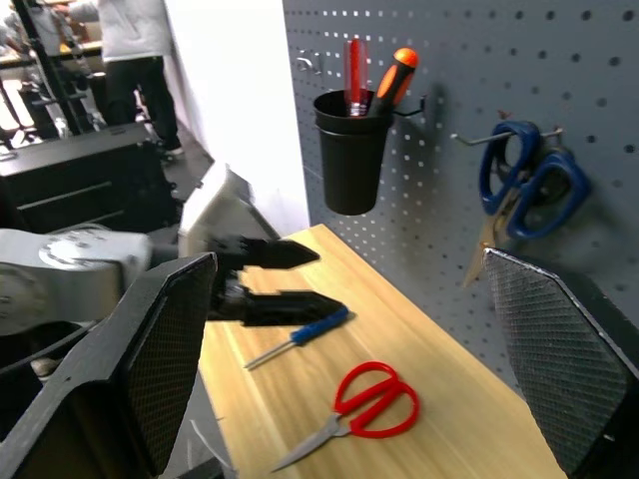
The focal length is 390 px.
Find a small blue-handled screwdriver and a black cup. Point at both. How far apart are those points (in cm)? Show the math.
Small blue-handled screwdriver: pixel (301, 336), depth ≈ 52.1 cm
Black cup: pixel (351, 140), depth ≈ 38.8 cm
Gap across the image ≈ 23.4 cm
Depth gap = 52.1 − 38.8 = 13.3 cm
Total distance = √(gap across the image² + depth gap²) = √(23.4² + 13.3²) = 26.9 cm
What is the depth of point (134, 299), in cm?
7.3
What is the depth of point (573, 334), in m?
0.069
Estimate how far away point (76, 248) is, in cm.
28.7
